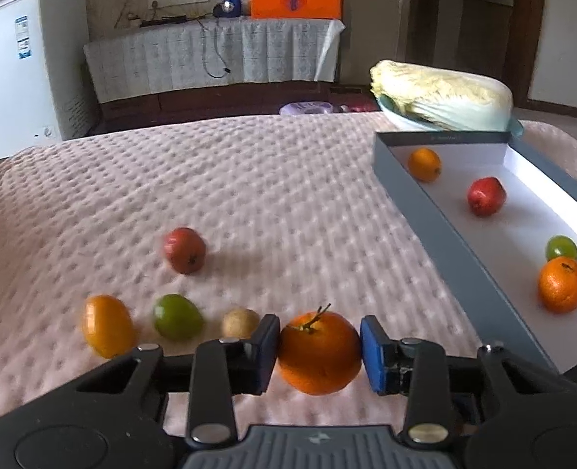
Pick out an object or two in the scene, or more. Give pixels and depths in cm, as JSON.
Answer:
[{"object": "grey box", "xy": [440, 228], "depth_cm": 23.3}]

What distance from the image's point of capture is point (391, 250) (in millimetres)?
268

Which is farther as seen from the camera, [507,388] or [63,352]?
[63,352]

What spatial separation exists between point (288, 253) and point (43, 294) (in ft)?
0.642

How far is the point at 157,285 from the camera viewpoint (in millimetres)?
244

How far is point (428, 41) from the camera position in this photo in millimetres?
2922

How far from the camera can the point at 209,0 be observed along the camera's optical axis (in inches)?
67.13

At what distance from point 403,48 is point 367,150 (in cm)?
192.8

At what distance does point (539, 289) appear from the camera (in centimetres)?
20.8

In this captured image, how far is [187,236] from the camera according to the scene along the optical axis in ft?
0.807

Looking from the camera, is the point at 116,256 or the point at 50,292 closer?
the point at 50,292

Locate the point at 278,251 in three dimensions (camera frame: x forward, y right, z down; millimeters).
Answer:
(270, -7, 13)

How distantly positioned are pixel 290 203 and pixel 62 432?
28.1 centimetres

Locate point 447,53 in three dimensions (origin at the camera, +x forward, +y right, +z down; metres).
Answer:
(3.027, 1.510, -1.780)

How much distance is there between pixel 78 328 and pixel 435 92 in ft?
1.511

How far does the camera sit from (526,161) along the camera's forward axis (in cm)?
33.7

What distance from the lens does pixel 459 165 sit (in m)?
0.364

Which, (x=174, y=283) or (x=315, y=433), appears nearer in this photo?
(x=315, y=433)
